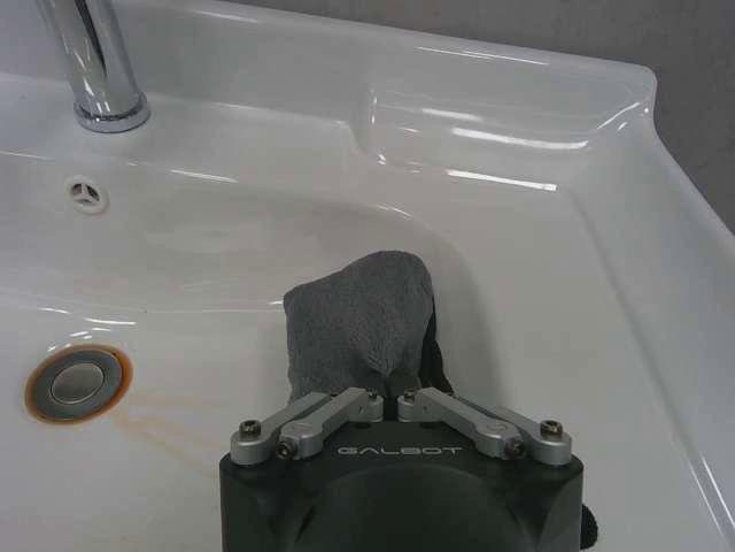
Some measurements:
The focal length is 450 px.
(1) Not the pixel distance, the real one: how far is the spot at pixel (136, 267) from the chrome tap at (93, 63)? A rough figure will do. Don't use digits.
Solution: fourteen centimetres
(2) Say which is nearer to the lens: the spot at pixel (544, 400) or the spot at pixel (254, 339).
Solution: the spot at pixel (544, 400)
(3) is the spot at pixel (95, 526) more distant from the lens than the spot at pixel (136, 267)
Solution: no
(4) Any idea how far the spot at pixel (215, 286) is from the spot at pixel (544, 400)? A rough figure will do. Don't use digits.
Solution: twenty-four centimetres
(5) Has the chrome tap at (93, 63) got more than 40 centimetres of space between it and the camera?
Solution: no
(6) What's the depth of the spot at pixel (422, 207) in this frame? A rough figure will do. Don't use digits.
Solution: thirty-one centimetres
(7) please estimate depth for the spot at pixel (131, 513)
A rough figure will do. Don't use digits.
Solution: twenty-seven centimetres
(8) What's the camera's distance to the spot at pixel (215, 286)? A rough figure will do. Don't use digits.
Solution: thirty-four centimetres
